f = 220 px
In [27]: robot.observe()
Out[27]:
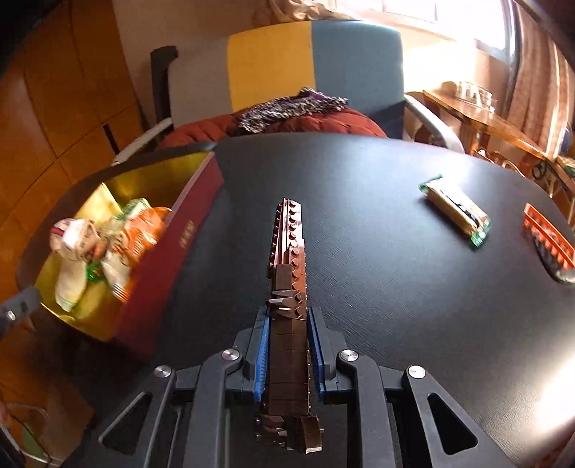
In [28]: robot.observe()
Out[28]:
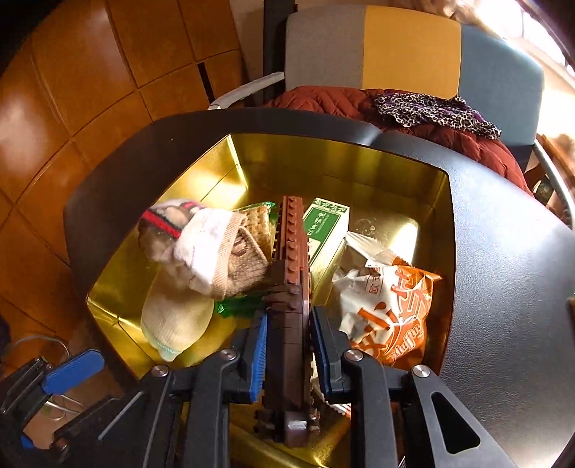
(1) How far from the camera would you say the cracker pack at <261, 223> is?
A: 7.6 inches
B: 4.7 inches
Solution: A
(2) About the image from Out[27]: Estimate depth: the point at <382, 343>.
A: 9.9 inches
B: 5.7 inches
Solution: B
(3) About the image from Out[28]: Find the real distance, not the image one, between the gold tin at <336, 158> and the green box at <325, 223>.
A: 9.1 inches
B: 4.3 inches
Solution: B
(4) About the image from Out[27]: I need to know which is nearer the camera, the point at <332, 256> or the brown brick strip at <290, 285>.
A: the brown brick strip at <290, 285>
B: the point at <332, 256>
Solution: A
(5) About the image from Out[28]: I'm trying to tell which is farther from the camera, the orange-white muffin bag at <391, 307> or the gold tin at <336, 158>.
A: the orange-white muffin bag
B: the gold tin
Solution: B
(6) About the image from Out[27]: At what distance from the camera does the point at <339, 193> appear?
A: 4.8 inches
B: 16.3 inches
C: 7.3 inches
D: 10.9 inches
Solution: D
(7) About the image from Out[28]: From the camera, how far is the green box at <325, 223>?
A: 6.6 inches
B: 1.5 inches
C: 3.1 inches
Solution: A
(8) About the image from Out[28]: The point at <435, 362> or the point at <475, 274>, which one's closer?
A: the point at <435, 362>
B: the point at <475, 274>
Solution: A
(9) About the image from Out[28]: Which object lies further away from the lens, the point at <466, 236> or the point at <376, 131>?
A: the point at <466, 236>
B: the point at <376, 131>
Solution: B
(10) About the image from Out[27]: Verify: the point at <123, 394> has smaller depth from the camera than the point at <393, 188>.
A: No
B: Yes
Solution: B
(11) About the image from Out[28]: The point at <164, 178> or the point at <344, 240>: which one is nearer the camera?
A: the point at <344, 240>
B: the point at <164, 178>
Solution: A
